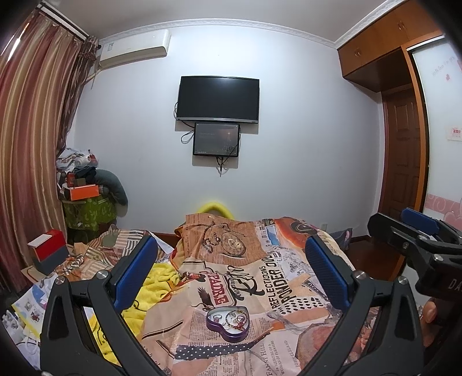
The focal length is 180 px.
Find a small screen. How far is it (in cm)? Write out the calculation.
Position in the image: (216, 139)
Endpoints: (193, 138), (238, 140)
Apparent span = √((238 − 193)² + (140 − 138)²) = 45 px
True span ≈ 39.6 cm
Distance from the camera = focal length × true span ÷ apparent span = 180 × 39.6 ÷ 45 = 158.4 cm
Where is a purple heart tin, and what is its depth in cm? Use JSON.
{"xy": [228, 319], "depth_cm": 32.8}
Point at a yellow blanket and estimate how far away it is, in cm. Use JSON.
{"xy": [155, 280], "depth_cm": 51.9}
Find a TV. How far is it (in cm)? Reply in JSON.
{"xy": [217, 98], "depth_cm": 145.7}
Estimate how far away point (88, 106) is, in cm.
141.0
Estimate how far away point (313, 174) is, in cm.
169.9
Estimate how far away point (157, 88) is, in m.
1.462
